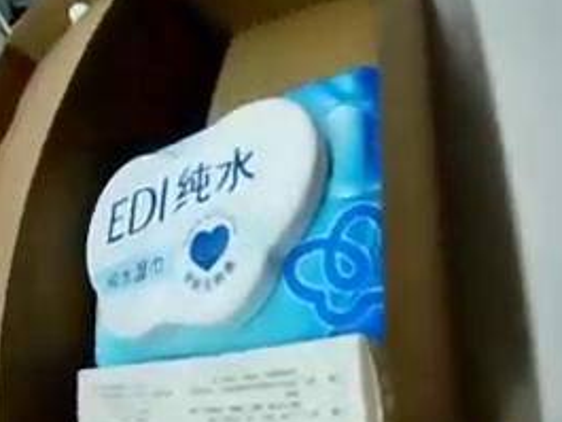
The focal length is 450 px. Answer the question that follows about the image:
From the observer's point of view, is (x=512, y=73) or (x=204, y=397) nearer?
(x=204, y=397)

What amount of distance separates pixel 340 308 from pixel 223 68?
21.3 cm

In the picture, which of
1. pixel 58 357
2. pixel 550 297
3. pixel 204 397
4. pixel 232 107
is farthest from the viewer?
pixel 232 107

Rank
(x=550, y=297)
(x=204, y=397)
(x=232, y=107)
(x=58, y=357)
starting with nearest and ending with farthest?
1. (x=204, y=397)
2. (x=550, y=297)
3. (x=58, y=357)
4. (x=232, y=107)

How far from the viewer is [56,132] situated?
0.624ft

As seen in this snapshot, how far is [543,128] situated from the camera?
0.163m

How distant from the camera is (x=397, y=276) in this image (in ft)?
0.300

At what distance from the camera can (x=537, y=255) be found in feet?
0.471

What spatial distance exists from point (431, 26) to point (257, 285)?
17.5 cm

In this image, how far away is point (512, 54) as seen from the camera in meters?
0.186

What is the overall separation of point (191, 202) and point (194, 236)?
12 millimetres

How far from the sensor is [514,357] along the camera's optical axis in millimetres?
134

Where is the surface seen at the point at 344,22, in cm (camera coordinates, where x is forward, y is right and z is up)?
(24.2, 3.0, 10.9)

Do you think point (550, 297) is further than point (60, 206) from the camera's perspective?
No

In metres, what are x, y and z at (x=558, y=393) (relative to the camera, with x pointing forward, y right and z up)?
(0.120, 0.090, -0.062)

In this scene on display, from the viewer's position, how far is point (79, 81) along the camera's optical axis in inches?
8.03

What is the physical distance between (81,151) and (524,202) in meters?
0.199

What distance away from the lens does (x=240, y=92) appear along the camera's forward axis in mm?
260

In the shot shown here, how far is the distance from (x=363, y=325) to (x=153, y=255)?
0.074m

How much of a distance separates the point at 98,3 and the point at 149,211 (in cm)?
17.0

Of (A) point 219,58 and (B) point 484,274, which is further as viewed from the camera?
(A) point 219,58

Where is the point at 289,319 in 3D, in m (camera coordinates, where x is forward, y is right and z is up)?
(0.116, 0.002, -0.028)

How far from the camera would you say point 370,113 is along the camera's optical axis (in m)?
0.135
